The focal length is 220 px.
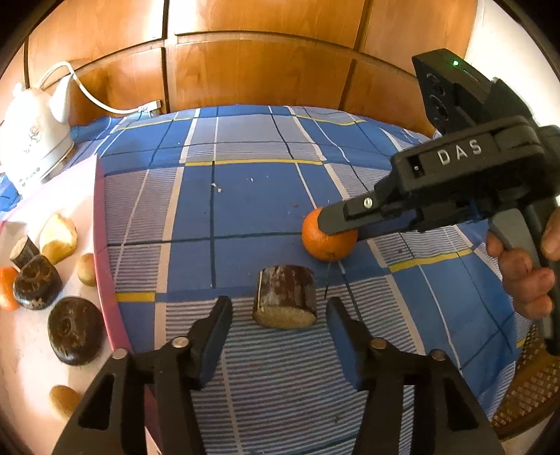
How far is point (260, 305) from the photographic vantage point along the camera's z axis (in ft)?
0.35

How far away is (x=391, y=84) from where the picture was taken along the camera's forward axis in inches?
14.81

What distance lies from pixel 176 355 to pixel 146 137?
12.62 inches

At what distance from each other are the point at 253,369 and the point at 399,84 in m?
0.65

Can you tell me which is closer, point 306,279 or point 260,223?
point 306,279

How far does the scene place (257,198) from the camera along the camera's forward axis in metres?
0.20

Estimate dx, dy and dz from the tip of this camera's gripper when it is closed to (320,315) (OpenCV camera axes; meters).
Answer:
(0.028, 0.013, 0.005)

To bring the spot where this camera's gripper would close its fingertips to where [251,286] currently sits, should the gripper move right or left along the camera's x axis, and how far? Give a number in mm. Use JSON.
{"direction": "left", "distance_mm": 18}

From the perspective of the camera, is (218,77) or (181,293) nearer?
(181,293)

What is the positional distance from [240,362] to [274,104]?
47.1 centimetres

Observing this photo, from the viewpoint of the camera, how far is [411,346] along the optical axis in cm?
12.4

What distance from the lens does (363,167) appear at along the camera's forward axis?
0.27 metres

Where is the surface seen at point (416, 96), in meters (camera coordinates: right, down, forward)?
(0.387, -0.415, 0.402)

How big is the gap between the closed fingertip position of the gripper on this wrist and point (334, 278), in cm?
5.0

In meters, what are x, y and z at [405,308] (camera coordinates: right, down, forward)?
(0.101, 0.051, 0.145)

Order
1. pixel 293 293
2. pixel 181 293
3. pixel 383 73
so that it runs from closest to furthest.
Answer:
pixel 293 293 < pixel 181 293 < pixel 383 73

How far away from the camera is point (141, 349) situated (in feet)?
0.33

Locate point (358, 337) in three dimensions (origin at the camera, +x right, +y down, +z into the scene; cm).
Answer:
(3.3, 3.9, 7.8)

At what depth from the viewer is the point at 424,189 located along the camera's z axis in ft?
0.23

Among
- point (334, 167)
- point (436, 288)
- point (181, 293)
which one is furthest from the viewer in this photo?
point (334, 167)

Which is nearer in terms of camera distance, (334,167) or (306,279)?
(306,279)

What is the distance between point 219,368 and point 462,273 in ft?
0.84

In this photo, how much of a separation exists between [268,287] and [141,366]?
0.244 ft

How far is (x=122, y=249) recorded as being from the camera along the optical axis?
141mm

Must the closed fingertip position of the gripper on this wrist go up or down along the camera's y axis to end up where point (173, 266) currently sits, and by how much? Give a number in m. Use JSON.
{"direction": "up", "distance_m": 0.019}

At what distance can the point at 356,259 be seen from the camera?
0.560 ft

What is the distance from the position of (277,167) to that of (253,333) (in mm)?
181
